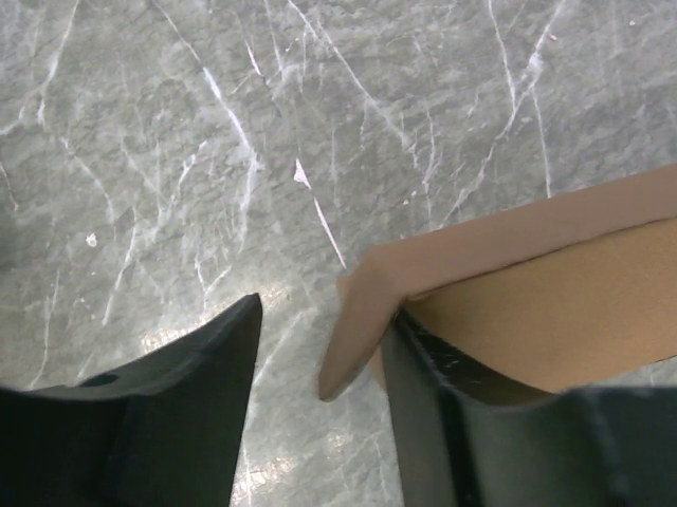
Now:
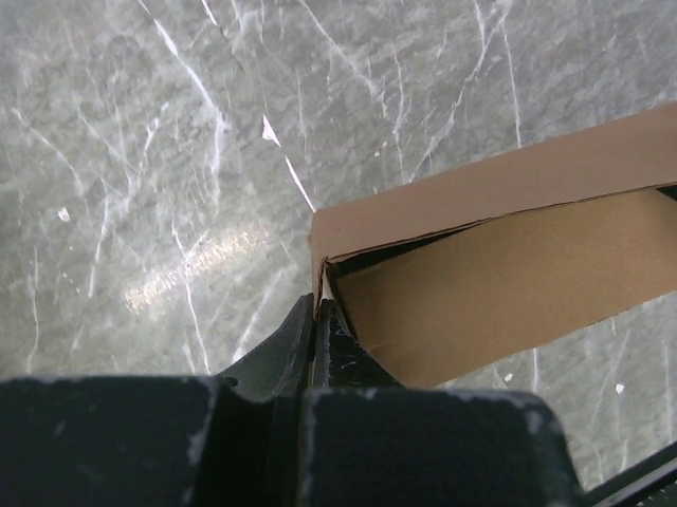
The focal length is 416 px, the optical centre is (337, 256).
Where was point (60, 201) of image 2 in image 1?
[91, 226]
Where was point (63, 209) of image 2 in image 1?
[92, 235]
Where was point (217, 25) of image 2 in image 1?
[261, 75]
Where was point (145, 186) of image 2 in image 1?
[174, 218]
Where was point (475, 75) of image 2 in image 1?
[505, 134]
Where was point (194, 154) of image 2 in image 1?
[225, 191]
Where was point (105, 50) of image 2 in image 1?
[154, 91]
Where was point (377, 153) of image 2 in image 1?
[405, 202]
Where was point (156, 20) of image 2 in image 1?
[204, 68]
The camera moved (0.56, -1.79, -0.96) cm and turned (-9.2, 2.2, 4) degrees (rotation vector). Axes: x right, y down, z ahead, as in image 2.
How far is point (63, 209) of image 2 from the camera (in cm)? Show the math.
Same point in image 1: (92, 235)
Lens distortion: small
With the camera's turn undone = (92, 235) rotated by (9.2, -2.2, -4) degrees = (62, 184)
Shift in y = 184 - 209 = -25 px
Pixels from centre = 184 - 256 = -72 px
Depth = (focal length * move down - pixels from centre * move ahead) / shift = (416 * (-1.79) - (-72) * (-0.96)) / (-25) = (-744.64 - 69.12) / (-25) = -813.76 / (-25) = 32.6 cm
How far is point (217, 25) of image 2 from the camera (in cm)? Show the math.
Same point in image 1: (261, 75)
Lens distortion: small
With the camera's turn undone = (261, 75) rotated by (9.2, -2.2, -4) degrees = (221, -6)
Shift in y = -6 - 25 = -31 px
Pixels from centre = -6 - 256 = -262 px
Depth = (focal length * move down - pixels from centre * move ahead) / shift = (416 * (-1.79) - (-262) * (-0.96)) / (-31) = (-744.64 - 251.52) / (-31) = -996.16 / (-31) = 32.1 cm
